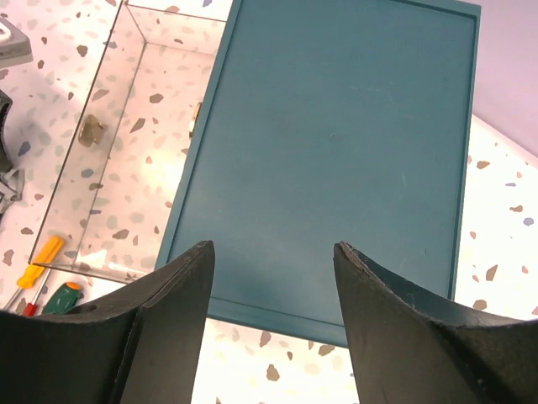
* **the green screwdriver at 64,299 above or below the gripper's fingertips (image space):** below
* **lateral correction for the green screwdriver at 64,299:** left
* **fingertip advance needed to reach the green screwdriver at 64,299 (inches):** 3.0
